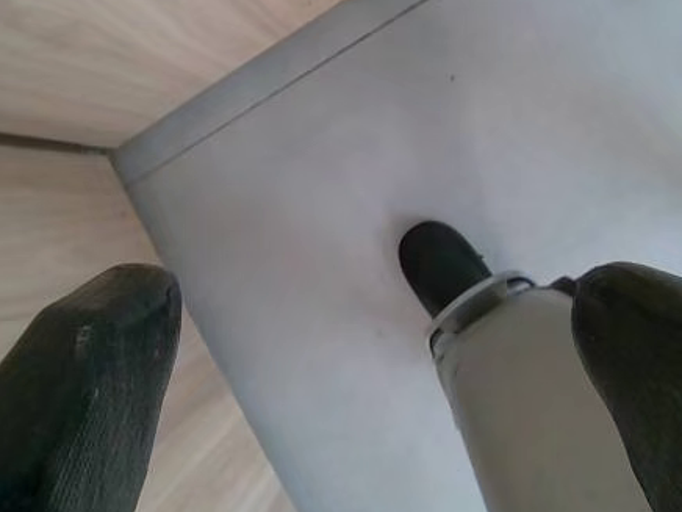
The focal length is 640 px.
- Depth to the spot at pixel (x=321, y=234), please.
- 65.2 cm
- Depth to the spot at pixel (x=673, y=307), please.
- 7.9 cm
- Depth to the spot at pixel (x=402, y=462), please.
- 66.9 cm
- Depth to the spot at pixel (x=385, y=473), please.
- 67.3 cm
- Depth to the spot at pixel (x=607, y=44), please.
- 58.5 cm
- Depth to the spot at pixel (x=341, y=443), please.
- 67.6 cm
